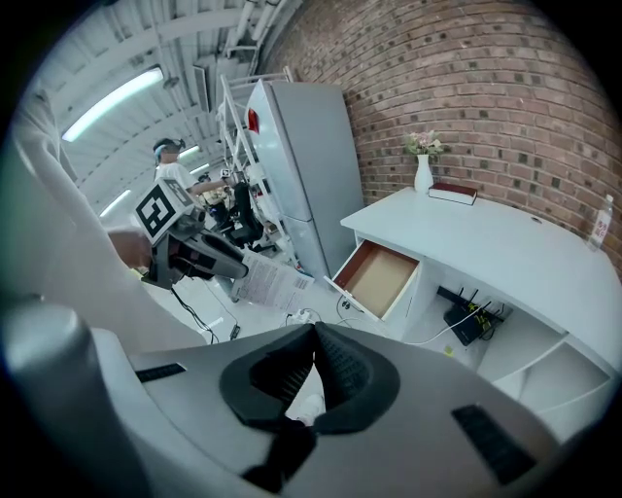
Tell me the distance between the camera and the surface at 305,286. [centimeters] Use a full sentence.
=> The distance between the lens and the surface at 305,286 is 26.2 cm.
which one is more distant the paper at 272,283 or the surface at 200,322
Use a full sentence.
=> Ranking the paper at 272,283 and the surface at 200,322 by depth, the farther comes out as the surface at 200,322.
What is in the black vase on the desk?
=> Flowers, but the vase is white
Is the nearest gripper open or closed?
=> Closed at the tips
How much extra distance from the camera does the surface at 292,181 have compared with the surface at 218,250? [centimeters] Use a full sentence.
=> Compared with the surface at 218,250, the surface at 292,181 is farther from the lens by 64.6 cm.
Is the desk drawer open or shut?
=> Open
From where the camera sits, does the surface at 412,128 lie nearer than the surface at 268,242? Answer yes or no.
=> yes
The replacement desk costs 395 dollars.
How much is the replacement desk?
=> 395 dollars
